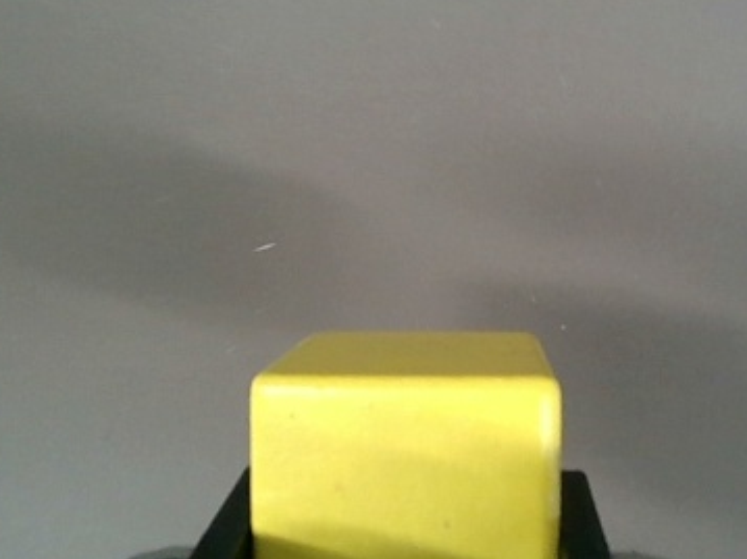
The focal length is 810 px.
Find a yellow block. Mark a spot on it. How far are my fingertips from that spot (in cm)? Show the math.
Where the fingertips would meet: pixel (420, 514), depth ≈ 16.4 cm
Yellow block: pixel (406, 447), depth ≈ 13.9 cm
Ahead = object depth − fingertip depth = 13.9 − 16.4 = -2.5 cm
Right of the fingertips ≈ -0.1 cm
Down from the fingertips ≈ -2.1 cm
Distance = √(ahead² + right² + down²) = √((-2.5)² + (-0.1)² + (-2.1)²) = 3.3 cm
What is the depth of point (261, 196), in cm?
28.3
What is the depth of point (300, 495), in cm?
13.7
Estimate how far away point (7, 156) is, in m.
0.284
